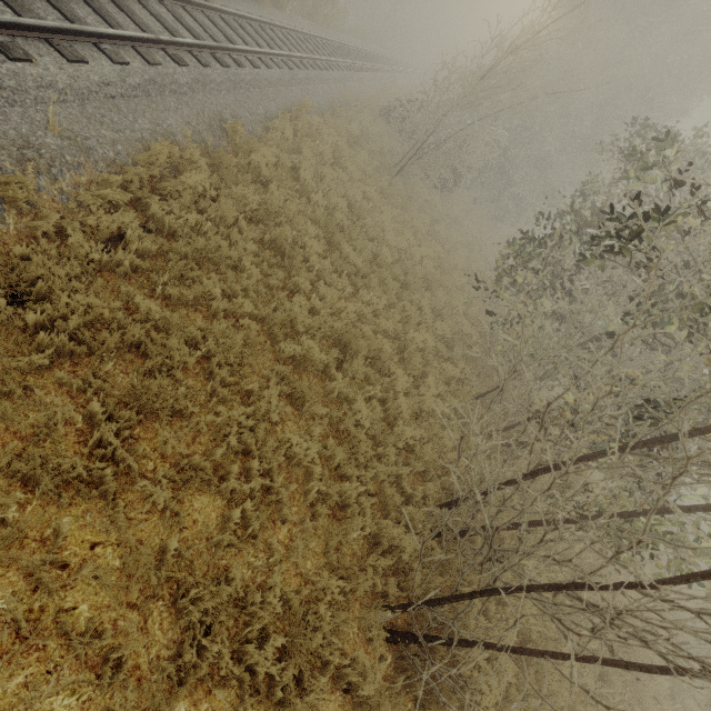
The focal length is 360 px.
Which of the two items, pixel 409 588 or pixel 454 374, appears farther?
pixel 454 374

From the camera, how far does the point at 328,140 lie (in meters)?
12.7

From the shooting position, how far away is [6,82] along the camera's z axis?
16.0ft

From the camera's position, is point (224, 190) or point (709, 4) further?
point (709, 4)

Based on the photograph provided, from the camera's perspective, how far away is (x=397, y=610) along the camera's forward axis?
4906 mm

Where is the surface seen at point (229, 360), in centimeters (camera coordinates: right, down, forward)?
(-188, 7, 530)

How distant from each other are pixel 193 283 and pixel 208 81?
6276 millimetres

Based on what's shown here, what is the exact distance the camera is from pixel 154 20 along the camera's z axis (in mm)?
8438

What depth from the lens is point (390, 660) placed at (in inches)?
198

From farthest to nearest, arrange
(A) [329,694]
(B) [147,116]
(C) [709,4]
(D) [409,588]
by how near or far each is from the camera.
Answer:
(C) [709,4]
(B) [147,116]
(D) [409,588]
(A) [329,694]

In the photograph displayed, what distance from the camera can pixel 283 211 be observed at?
28.6ft

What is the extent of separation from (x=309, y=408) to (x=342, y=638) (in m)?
3.24

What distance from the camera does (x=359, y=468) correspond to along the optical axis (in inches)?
247

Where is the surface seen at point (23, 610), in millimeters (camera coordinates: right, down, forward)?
(-2871, 2208, 3078)

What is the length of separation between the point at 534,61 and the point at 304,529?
1722 centimetres

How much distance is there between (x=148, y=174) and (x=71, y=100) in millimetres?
1433

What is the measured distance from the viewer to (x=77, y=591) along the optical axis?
335 centimetres

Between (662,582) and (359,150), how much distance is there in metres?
16.3

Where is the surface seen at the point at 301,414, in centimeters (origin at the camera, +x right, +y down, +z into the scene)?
(-93, 103, 615)

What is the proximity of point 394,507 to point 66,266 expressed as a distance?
6294 mm

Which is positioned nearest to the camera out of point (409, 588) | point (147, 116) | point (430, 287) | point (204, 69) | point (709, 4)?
point (409, 588)

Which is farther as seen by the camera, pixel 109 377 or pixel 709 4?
pixel 709 4

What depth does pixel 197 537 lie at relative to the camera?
4.22 m
